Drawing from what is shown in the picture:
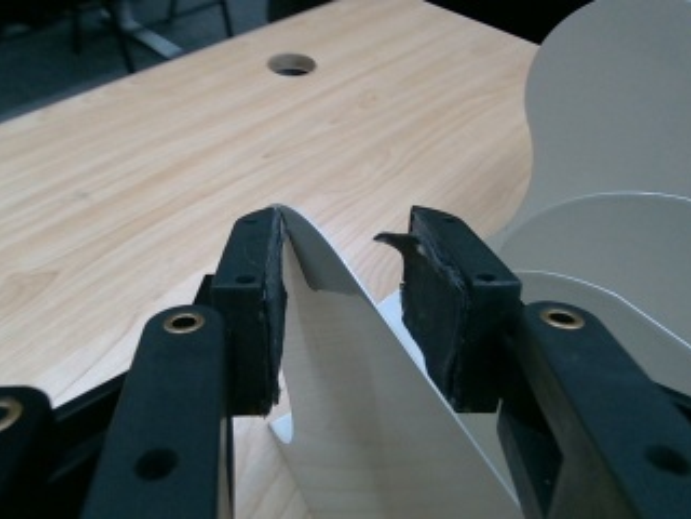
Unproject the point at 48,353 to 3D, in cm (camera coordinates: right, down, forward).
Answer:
(-15.9, 5.0, 23.9)

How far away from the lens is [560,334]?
0.238ft

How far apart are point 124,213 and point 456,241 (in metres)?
0.28

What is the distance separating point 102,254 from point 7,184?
0.352 ft

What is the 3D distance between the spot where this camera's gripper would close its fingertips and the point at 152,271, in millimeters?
210

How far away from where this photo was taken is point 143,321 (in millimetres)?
259

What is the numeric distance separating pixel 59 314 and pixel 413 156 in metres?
0.28

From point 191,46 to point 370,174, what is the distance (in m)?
1.69

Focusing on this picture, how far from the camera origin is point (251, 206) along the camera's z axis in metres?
0.33

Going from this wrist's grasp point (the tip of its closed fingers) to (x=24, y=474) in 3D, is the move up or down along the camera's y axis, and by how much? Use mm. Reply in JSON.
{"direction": "down", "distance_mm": 18}

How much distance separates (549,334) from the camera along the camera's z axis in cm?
7.2

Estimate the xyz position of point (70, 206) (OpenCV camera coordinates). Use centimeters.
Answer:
(-19.1, -3.7, 31.1)

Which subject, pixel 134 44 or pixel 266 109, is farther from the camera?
pixel 134 44

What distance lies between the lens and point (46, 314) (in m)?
0.25

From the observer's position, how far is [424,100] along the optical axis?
449 millimetres

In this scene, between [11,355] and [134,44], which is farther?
[134,44]

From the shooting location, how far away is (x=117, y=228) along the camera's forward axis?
30.3 cm

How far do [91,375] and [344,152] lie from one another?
9.73 inches

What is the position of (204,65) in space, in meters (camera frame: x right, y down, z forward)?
(-0.141, -0.193, 0.456)

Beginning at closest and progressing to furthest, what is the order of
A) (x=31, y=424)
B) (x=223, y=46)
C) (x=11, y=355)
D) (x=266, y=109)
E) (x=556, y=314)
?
(x=31, y=424), (x=556, y=314), (x=11, y=355), (x=266, y=109), (x=223, y=46)

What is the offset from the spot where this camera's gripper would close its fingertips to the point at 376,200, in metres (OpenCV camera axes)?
(0.020, -0.050, 0.235)

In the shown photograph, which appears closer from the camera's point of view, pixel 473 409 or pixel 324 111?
pixel 473 409

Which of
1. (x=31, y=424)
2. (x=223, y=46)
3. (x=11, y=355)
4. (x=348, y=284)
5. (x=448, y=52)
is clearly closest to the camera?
(x=31, y=424)

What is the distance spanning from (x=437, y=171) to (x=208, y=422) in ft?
1.14

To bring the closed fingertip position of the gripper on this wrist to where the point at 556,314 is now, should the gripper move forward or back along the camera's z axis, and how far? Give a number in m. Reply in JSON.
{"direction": "back", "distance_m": 0.035}

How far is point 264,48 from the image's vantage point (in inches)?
19.28

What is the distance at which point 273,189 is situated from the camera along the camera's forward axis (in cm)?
34.5
